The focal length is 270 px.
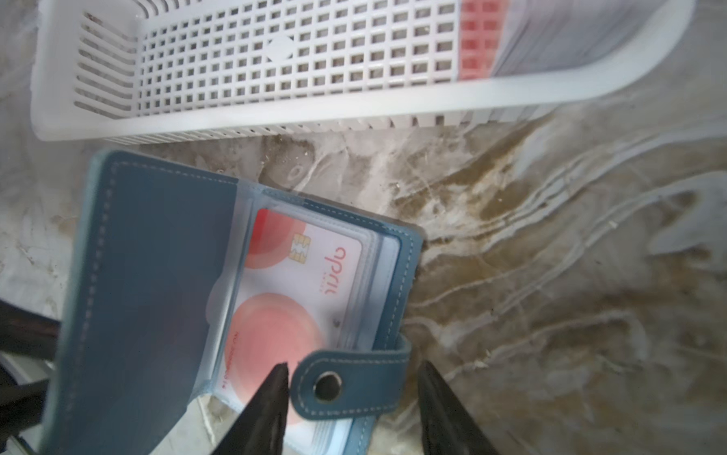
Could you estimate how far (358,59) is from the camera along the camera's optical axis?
0.417 ft

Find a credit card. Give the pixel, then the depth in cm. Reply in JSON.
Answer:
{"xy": [307, 275], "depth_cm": 12.1}

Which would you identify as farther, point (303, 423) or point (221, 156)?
point (221, 156)

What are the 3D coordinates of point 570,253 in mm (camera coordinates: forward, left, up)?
(100, -74, -9)

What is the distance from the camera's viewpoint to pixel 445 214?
0.114 metres

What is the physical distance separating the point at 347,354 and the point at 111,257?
7.5cm

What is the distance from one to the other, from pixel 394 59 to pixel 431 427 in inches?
5.11

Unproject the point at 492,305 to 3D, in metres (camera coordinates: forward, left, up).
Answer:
(0.107, -0.049, -0.028)

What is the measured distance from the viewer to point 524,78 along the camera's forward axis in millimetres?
70

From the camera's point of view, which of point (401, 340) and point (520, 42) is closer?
point (520, 42)

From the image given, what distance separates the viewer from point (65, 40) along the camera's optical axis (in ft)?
0.512

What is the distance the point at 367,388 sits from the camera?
0.326ft

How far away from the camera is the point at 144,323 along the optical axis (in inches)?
3.51

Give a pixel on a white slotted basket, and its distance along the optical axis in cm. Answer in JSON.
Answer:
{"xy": [349, 119], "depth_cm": 8.5}

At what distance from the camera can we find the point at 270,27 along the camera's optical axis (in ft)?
0.465

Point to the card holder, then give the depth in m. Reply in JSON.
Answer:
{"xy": [154, 275], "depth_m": 0.089}

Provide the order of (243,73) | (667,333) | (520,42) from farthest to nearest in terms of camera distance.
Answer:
(243,73) → (667,333) → (520,42)

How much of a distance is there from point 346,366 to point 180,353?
0.073m

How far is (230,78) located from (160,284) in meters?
0.114

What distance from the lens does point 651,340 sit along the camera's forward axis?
9.3cm
